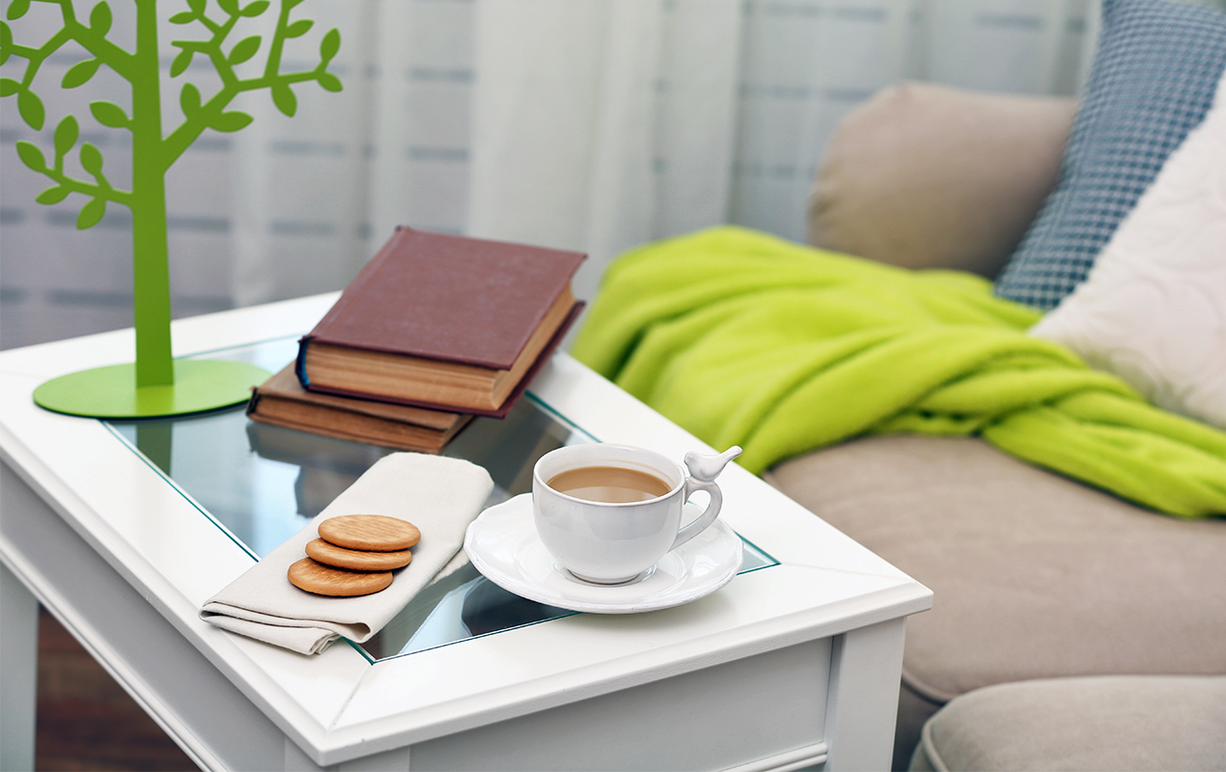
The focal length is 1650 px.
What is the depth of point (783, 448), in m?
1.487
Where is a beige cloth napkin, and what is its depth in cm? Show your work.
Location: (359, 616)
Opposite edges: (239, 632), (485, 471)
Size in pixels = √((485 - 239)² + (632 - 471)²) = 294 px
Actual size ≈ 17.0 cm
Distance = focal length · actual size / size in pixels = 1650 · 17.0 / 294 = 95.4 cm
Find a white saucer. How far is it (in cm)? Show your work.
Location: (557, 587)
Opposite edges: (466, 550), (731, 580)
Size in pixels = √((731 - 466)² + (580 - 550)²) = 267 px
Actual size ≈ 15.4 cm
Distance = focal length · actual size / size in pixels = 1650 · 15.4 / 267 = 95.2 cm
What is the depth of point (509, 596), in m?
0.947
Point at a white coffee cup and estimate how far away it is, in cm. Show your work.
Location: (621, 521)
Opposite edges: (537, 526), (718, 489)
Size in pixels = √((718 - 537)² + (526 - 489)²) = 185 px
Actual size ≈ 10.3 cm
Distance = focal length · actual size / size in pixels = 1650 · 10.3 / 185 = 91.9 cm
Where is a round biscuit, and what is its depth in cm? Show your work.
Location: (357, 557)
Opposite edges: (307, 552), (407, 563)
Size in pixels = √((407 - 307)² + (563 - 552)²) = 101 px
Actual size ≈ 5.8 cm
Distance = focal length · actual size / size in pixels = 1650 · 5.8 / 101 = 94.8 cm
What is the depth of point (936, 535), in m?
1.326
